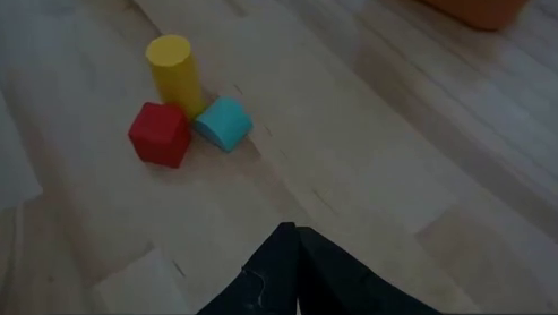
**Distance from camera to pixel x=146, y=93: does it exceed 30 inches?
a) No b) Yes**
a)

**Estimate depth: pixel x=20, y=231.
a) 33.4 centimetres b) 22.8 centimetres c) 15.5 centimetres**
b)

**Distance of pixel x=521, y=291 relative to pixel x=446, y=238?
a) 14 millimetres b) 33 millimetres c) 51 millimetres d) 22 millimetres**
c)

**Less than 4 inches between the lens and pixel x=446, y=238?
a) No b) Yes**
a)

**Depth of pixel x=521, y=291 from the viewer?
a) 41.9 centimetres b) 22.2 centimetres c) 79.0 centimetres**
b)

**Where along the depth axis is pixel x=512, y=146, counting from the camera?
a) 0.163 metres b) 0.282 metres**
b)

